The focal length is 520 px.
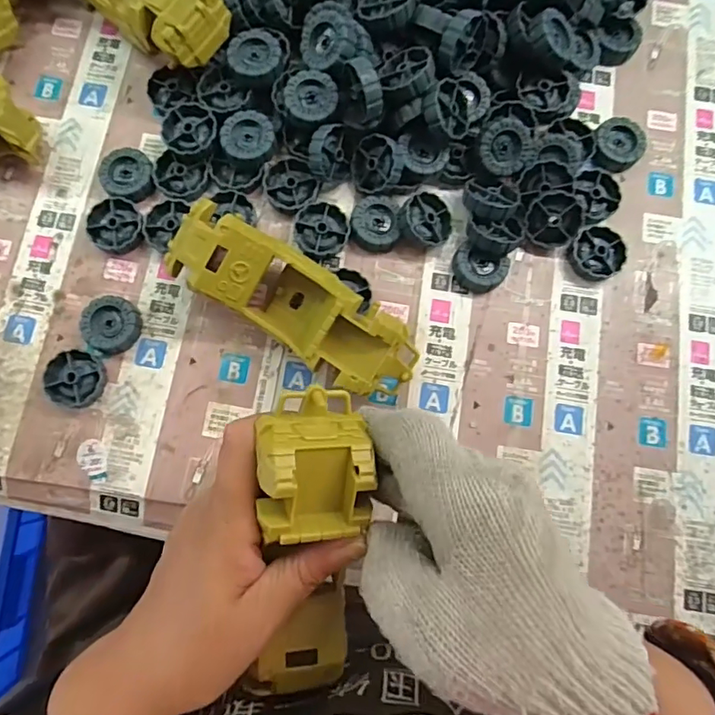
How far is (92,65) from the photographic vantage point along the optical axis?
15.78 inches

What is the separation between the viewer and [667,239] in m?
0.399

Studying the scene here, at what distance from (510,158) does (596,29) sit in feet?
0.461

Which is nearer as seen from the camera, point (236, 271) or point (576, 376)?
point (236, 271)

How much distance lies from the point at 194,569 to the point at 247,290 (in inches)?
6.63

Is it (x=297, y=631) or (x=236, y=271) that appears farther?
(x=236, y=271)

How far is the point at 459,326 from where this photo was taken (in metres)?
0.375

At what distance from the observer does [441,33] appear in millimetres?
355

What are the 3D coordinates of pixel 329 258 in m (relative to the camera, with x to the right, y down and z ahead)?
(-0.020, -0.071, 0.372)

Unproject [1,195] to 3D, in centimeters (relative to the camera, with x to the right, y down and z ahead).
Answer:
(-26.7, -12.2, 38.1)

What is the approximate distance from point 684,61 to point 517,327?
0.266m

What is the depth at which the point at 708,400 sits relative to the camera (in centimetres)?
37.7

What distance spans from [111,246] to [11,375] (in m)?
0.112

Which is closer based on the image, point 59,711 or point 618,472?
point 59,711

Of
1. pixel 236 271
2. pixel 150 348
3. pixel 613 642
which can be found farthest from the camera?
pixel 150 348

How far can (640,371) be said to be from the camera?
0.380 metres

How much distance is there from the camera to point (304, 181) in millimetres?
375

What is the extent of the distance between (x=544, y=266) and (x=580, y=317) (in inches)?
1.79

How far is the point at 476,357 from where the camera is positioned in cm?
37.2

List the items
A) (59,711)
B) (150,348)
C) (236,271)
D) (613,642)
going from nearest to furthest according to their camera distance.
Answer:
1. (613,642)
2. (59,711)
3. (236,271)
4. (150,348)

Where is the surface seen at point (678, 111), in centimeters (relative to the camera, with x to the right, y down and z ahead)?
(25.3, -19.4, 41.6)

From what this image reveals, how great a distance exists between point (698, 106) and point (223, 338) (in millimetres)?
414

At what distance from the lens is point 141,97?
1.289 feet
